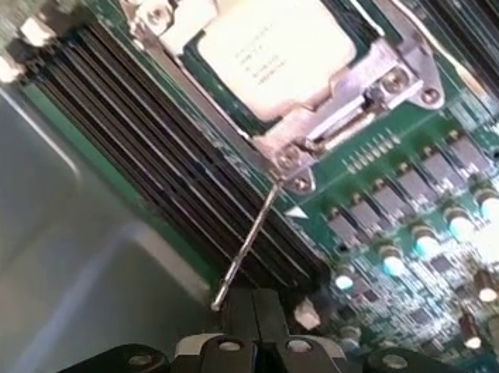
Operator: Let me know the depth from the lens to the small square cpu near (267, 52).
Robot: Roughly 186 mm
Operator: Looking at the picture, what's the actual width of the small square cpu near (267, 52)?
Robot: Roughly 41 mm
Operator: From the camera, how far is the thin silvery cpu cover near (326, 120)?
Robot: Roughly 191 mm
